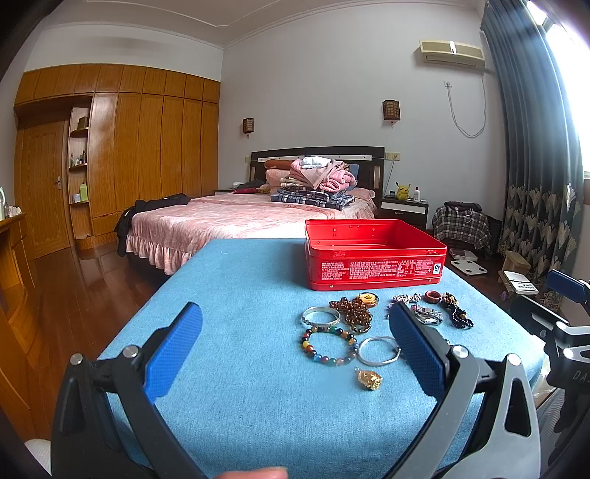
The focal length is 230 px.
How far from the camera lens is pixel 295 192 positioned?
5.610 ft

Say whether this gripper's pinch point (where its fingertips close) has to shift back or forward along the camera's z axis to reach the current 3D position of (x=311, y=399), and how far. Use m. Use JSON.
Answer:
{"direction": "forward", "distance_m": 0.029}

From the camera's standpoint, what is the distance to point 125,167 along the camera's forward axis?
7.553 ft

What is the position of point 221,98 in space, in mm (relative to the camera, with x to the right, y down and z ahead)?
(-1374, -2622, 3376)

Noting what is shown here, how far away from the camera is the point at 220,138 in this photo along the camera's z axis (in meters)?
3.60

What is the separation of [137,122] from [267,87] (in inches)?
78.99

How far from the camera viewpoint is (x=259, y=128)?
3.13m

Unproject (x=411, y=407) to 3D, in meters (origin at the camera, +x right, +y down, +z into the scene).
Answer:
(0.098, 0.142, 0.136)

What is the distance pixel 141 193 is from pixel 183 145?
1.03 metres

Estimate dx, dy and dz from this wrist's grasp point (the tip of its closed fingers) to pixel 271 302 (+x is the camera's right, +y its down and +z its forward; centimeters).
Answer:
(-3.5, 5.3, 18.8)

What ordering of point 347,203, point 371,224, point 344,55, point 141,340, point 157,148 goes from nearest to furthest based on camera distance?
1. point 141,340
2. point 371,224
3. point 347,203
4. point 344,55
5. point 157,148

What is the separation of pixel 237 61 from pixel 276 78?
1096 millimetres

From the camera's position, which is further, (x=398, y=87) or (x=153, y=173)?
(x=153, y=173)

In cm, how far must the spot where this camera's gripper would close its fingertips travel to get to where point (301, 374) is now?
11.0

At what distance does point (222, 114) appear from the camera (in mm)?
3454

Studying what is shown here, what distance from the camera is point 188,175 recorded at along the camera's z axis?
10.770 feet

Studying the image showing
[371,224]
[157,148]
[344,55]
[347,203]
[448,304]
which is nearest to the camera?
[448,304]

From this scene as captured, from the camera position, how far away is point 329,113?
2.54 metres

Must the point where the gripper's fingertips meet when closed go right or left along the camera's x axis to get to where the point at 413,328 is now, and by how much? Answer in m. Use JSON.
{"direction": "right", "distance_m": 0.049}

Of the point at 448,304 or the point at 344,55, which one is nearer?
the point at 448,304

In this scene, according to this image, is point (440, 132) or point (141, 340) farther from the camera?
point (440, 132)

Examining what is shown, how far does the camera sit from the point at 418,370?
0.07 metres

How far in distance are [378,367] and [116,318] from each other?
1.53m

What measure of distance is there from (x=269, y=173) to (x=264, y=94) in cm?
179.8

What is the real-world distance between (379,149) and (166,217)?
2268mm

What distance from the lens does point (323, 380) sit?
0.18m

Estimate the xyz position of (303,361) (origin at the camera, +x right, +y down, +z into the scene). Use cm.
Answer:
(0.7, 12.1, 20.7)
